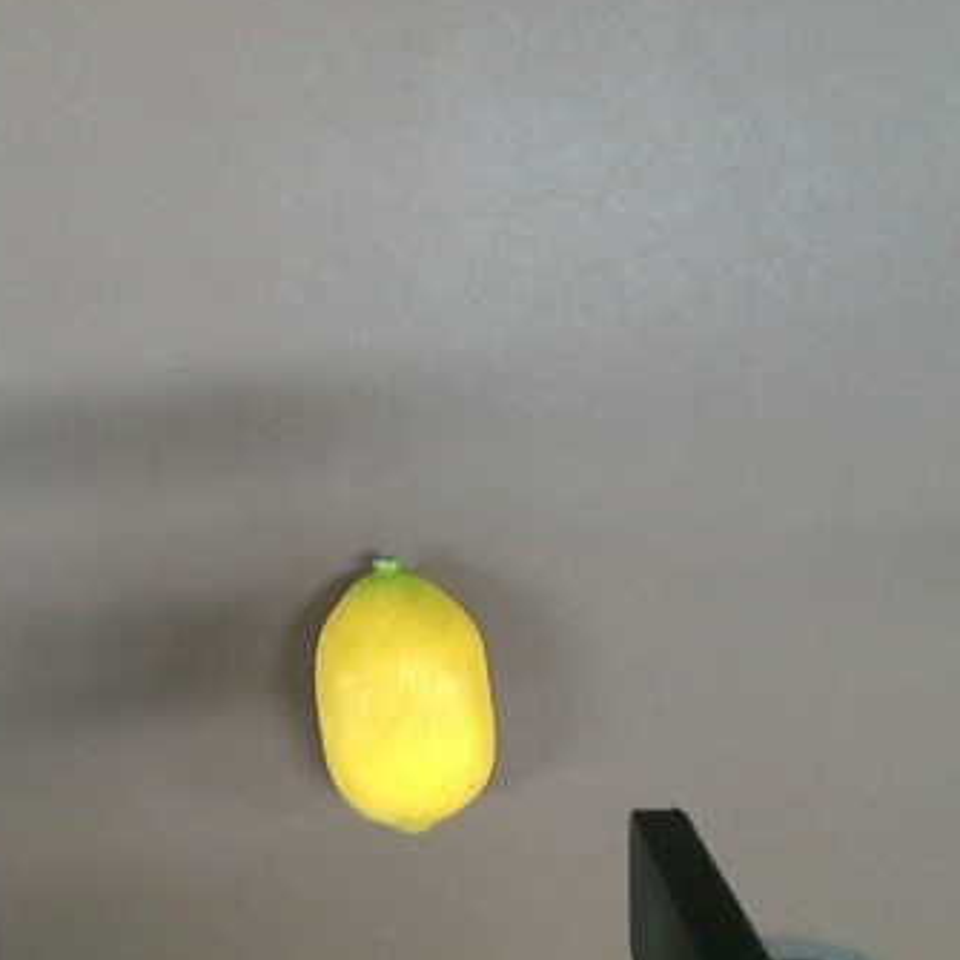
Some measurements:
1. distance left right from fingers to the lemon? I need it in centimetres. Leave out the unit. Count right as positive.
+2.0
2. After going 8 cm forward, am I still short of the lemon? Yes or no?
Yes
